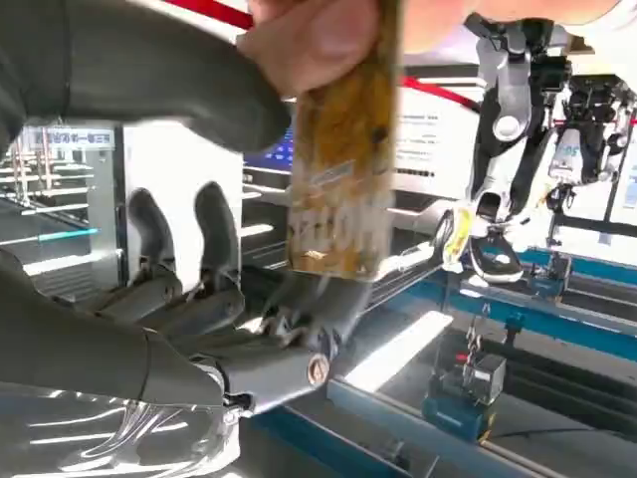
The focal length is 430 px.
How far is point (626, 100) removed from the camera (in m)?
3.686

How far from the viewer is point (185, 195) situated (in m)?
3.598

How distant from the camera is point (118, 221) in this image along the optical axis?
3.696m

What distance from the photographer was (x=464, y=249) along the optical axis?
2.006 m

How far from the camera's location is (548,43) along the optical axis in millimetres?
1780

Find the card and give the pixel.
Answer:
(342, 159)

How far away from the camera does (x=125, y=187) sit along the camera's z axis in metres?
3.404
